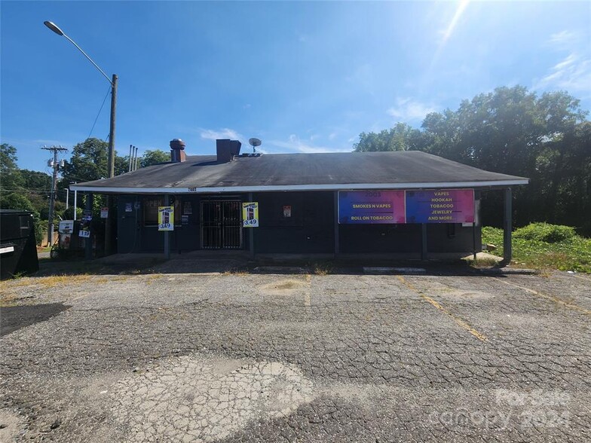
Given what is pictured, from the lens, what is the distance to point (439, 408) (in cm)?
240

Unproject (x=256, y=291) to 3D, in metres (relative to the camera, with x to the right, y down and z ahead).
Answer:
(-0.79, 1.41, 6.09)

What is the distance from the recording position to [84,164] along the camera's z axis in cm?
5197

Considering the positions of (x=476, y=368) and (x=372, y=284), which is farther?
(x=372, y=284)

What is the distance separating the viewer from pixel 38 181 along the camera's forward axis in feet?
227

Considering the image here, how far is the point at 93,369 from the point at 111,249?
32.7ft

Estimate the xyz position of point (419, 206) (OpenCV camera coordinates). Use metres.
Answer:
(3.90, -0.49, 9.44)

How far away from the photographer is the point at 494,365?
10.00 ft

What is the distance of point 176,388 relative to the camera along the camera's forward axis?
269 cm

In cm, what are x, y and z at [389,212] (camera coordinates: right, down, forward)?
(298, -27, 952)

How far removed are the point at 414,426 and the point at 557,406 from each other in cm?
125

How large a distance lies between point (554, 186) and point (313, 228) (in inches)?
1112

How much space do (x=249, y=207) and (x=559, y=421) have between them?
27.3 feet

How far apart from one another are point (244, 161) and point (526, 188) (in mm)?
26996

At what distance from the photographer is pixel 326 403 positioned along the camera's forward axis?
2482 millimetres

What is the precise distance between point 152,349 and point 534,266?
33.5 feet

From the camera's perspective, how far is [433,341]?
3598mm

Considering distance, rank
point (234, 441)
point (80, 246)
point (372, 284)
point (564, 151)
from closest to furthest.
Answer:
point (234, 441) < point (372, 284) < point (80, 246) < point (564, 151)

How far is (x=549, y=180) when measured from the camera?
1088 inches

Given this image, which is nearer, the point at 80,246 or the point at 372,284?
the point at 372,284

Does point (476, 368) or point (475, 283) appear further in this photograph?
point (475, 283)

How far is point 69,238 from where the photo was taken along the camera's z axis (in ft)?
35.7

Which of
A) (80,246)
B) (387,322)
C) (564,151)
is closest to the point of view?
(387,322)
